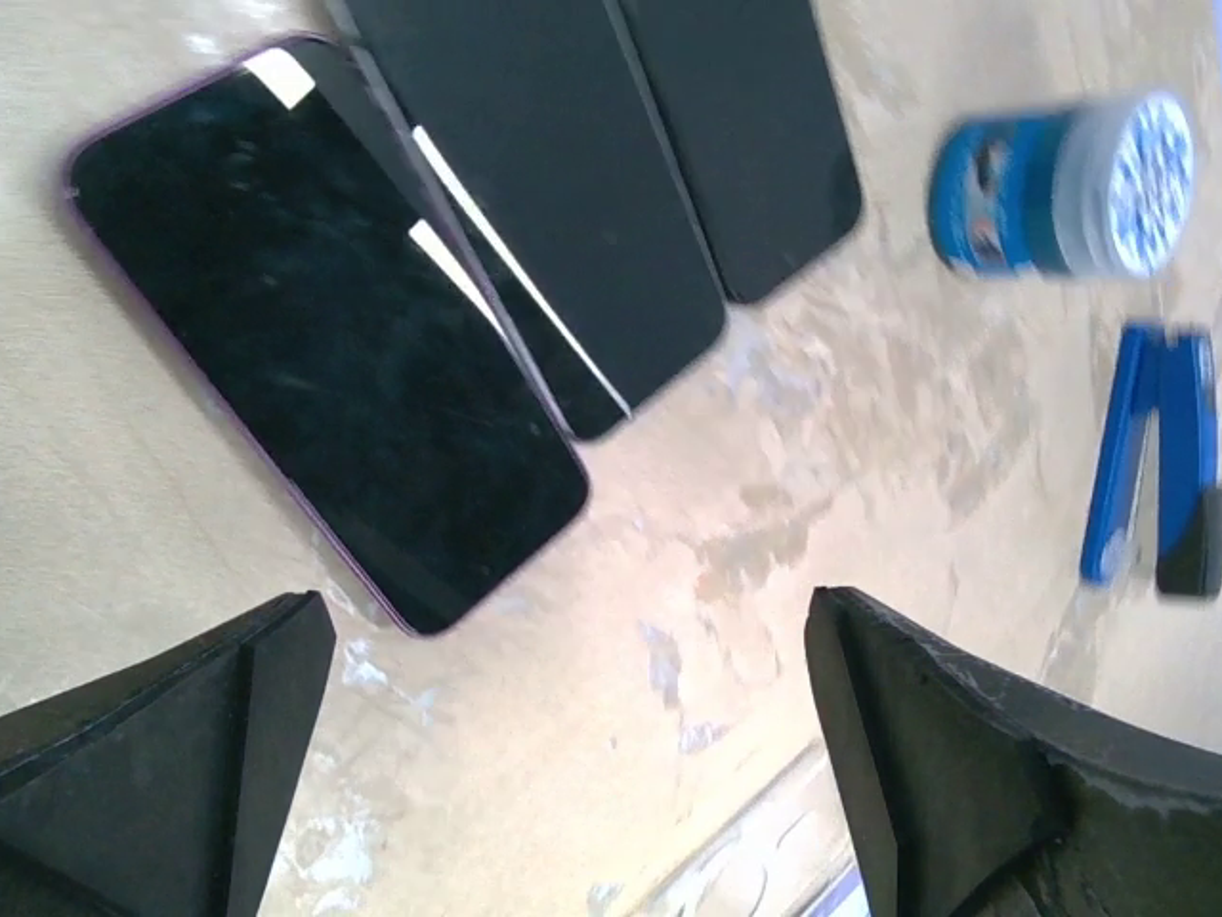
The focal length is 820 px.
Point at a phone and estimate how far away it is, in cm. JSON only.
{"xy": [312, 291], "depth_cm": 19.4}
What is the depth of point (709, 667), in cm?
31.3
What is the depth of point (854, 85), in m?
0.289
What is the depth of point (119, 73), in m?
0.171
